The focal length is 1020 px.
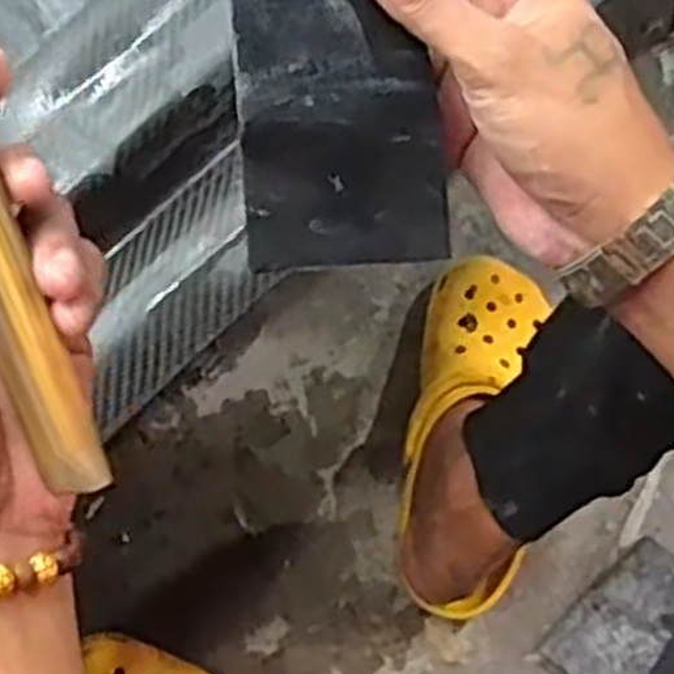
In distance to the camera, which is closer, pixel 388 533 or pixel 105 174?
pixel 105 174

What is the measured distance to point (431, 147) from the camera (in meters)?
0.351

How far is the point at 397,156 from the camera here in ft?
1.143

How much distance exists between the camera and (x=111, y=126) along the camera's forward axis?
481mm

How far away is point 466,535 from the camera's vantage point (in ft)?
2.190

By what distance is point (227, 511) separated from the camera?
2.513ft

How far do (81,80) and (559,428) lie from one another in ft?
1.072

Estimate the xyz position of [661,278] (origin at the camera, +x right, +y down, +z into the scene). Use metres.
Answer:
(0.102, -0.020, 0.337)

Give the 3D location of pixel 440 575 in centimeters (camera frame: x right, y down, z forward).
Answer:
(6.6, 15.4, 69.5)

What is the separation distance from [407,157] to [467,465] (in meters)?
0.356

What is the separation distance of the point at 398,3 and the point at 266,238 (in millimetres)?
91

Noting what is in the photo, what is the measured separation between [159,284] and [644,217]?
0.770 feet

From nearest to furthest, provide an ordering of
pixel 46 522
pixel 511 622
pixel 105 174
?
pixel 46 522
pixel 105 174
pixel 511 622

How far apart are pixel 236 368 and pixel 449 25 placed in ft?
1.593

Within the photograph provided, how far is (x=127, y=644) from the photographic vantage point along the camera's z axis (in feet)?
2.291

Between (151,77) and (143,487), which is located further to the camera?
(143,487)

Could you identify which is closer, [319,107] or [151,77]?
[319,107]

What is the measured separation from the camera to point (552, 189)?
0.333m

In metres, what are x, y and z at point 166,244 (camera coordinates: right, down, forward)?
(-0.083, -0.045, 0.489)

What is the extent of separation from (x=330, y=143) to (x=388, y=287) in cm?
47.7

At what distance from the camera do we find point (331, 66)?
341 mm

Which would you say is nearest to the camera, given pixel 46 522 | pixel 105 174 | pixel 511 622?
pixel 46 522

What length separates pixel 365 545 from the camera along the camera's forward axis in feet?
2.524
